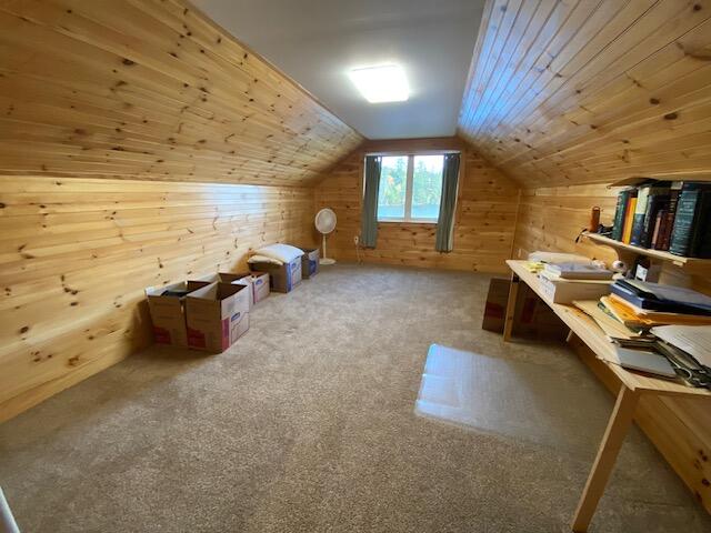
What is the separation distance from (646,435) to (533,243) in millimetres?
2706

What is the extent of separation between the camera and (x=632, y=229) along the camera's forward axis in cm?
165

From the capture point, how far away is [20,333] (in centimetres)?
171

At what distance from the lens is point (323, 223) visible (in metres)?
4.92

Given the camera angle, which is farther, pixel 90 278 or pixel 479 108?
pixel 479 108

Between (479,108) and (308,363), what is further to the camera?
(479,108)

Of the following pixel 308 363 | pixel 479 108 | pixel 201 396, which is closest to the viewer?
pixel 201 396

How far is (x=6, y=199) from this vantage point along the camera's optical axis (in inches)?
63.4

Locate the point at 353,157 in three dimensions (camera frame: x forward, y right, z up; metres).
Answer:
(5.18, -0.03, 1.88)

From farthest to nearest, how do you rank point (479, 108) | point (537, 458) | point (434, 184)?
1. point (434, 184)
2. point (479, 108)
3. point (537, 458)

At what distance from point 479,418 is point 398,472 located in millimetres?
636

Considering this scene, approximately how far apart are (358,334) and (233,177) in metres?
2.17

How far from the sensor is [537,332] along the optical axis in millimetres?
2760

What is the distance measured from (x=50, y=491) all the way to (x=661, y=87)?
3.06 m

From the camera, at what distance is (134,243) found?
2.34m

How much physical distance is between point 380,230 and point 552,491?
4371mm

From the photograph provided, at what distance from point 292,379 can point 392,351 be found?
842mm

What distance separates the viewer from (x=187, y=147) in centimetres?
231

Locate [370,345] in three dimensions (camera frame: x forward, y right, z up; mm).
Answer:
(2555, 127, -673)

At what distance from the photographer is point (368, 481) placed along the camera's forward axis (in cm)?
135

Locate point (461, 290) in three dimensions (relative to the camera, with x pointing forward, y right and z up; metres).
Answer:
(4.04, 1.42, -0.32)

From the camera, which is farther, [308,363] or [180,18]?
[308,363]

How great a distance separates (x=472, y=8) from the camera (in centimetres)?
146
